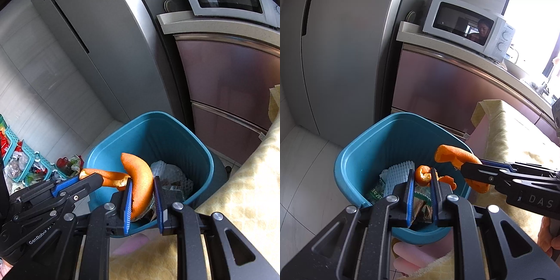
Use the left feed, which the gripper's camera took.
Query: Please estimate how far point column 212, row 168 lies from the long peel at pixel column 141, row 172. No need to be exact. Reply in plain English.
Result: I get 4 in.
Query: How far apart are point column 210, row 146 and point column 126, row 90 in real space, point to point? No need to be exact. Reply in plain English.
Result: Roughly 24 in.
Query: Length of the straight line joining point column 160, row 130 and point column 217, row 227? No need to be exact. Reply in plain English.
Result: The distance is about 9 in.
